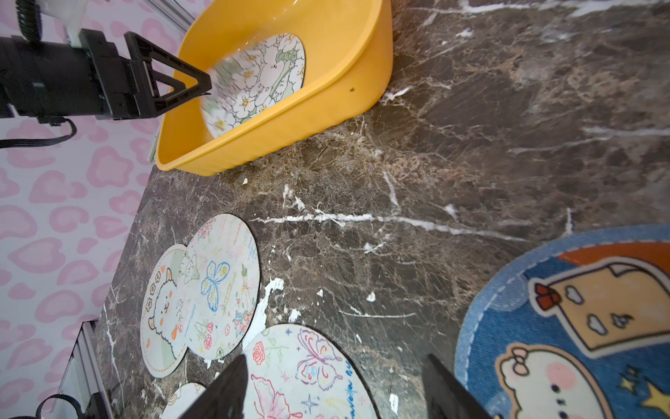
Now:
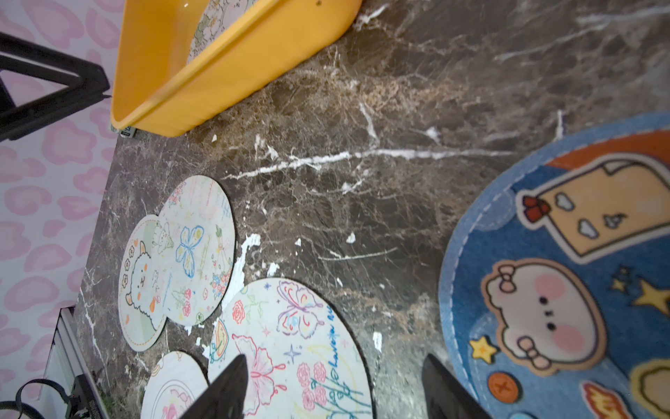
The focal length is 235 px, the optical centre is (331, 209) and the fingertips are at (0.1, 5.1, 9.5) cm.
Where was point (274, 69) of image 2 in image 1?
[307, 132]
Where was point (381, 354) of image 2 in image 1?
[397, 417]
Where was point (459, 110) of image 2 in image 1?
[476, 192]
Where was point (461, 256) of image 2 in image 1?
[477, 332]
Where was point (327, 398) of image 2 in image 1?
out of view
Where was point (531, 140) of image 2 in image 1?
[543, 231]
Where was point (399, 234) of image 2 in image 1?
[417, 300]
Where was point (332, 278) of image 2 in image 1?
[351, 334]
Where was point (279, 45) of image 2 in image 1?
[314, 117]
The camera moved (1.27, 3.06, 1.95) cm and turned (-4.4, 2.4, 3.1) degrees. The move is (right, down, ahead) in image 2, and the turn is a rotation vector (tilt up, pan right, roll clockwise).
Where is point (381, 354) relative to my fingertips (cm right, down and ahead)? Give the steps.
In image 1: (397, 417)
Lens distortion: small, but non-square pixels can throw off triangulation
Depth ≈ 15.9 cm
Right of the camera ≈ 3.4 cm
Down from the camera ≈ 9.2 cm
From the fingertips = (right, down, depth) - fingertips = (3.4, 9.2, 15.9) - (0.1, 5.1, 9.5) = (3.3, 4.1, 6.4) cm
If I closed now, would that point be between the fingertips? no
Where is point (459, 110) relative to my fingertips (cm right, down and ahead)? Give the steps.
In image 1: (476, 192)
Lens distortion: small, but non-square pixels can throw off triangulation
Depth ≈ 15.3 cm
Right of the camera ≈ 8.3 cm
Down from the camera ≈ -6.0 cm
From the fingertips = (right, down, depth) - fingertips = (8.3, -6.0, 15.3) - (0.1, 5.1, 9.5) = (8.2, -11.1, 5.8) cm
If I closed now, would that point be between the fingertips? no
